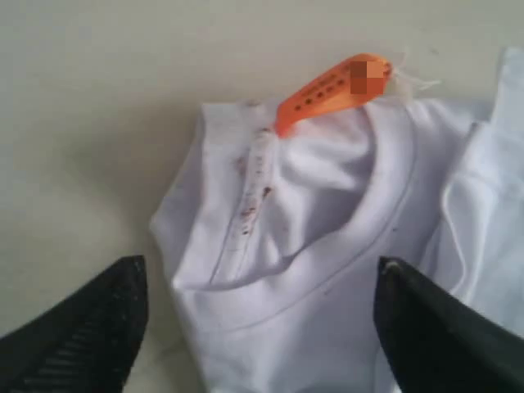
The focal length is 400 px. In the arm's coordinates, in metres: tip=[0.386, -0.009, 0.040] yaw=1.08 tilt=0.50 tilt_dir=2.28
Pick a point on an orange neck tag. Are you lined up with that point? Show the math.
Orange neck tag: pixel (336, 91)
Spot straight below the gripper: (240, 266)
Error right in the picture ≈ 0.030 m
Error up in the picture ≈ 0.067 m
Picture right, in the arm's axes = (cos(yaw), sin(yaw)) = (cos(1.08), sin(1.08)) = (0.471, 0.882)
Picture up, in the arm's axes = (-sin(yaw), cos(yaw)) = (-0.882, 0.471)
Move = error right * picture right + error up * picture up = 0.030 * (0.471, 0.882) + 0.067 * (-0.882, 0.471) = (-0.045, 0.058) m
New position = tip + move = (0.386, -0.009) + (-0.045, 0.058) = (0.341, 0.049) m
Distance to move = sqrt((-0.045)^2 + 0.058^2) = 0.073 m
Lined up (within 0.02 m)? 0.073 >= 0.02, so no
